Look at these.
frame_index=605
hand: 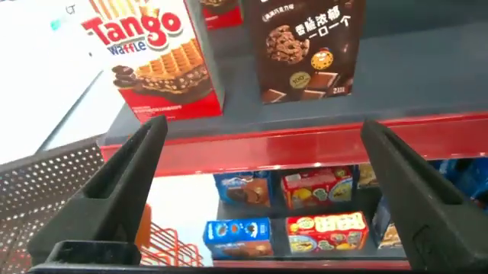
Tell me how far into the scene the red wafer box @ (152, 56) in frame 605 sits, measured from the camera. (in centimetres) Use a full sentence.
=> The camera sees the red wafer box @ (152, 56) in frame 605 at a depth of 21.5 cm.
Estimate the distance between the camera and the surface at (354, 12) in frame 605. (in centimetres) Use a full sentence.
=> The distance from the camera to the surface at (354, 12) in frame 605 is 18.8 cm.
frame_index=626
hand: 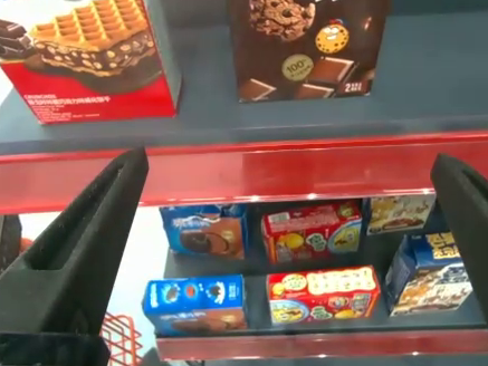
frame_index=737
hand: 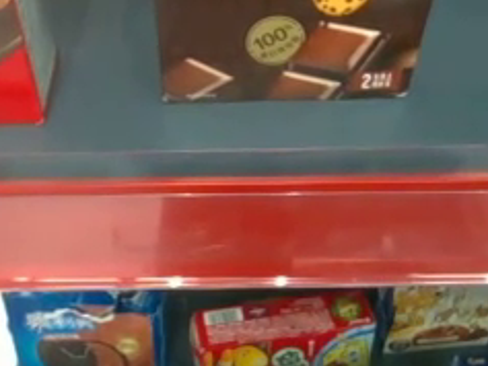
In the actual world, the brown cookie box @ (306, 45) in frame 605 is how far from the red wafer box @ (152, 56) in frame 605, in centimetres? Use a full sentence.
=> The distance from the brown cookie box @ (306, 45) in frame 605 to the red wafer box @ (152, 56) in frame 605 is 13.2 cm.
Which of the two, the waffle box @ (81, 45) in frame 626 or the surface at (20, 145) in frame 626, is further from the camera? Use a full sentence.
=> For the waffle box @ (81, 45) in frame 626 versus the surface at (20, 145) in frame 626, the deeper object is the surface at (20, 145) in frame 626.
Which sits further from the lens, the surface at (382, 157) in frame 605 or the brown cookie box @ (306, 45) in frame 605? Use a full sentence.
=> Between the surface at (382, 157) in frame 605 and the brown cookie box @ (306, 45) in frame 605, the one that lies farther from the camera is the brown cookie box @ (306, 45) in frame 605.
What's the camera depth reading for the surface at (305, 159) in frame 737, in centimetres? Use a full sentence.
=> The surface at (305, 159) in frame 737 appears at a camera distance of 23.1 cm.
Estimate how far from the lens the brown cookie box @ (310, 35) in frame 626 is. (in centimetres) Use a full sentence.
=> The distance between the lens and the brown cookie box @ (310, 35) in frame 626 is 20.8 cm.
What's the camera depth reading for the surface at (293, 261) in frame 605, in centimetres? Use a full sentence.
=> Relative to the camera, the surface at (293, 261) in frame 605 sits at a depth of 52.7 cm.
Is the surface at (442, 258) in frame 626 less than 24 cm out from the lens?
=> No
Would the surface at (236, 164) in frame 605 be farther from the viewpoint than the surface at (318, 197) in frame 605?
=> No
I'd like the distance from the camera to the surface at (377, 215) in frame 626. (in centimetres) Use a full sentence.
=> The range from the camera to the surface at (377, 215) in frame 626 is 58.6 cm.
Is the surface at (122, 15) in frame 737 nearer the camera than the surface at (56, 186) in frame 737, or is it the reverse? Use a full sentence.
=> For the surface at (122, 15) in frame 737 versus the surface at (56, 186) in frame 737, closer to the camera is the surface at (56, 186) in frame 737.
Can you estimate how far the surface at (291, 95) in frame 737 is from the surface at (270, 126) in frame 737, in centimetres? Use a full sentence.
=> The 3D distance between the surface at (270, 126) in frame 737 and the surface at (291, 95) in frame 737 comes to 1.6 cm.
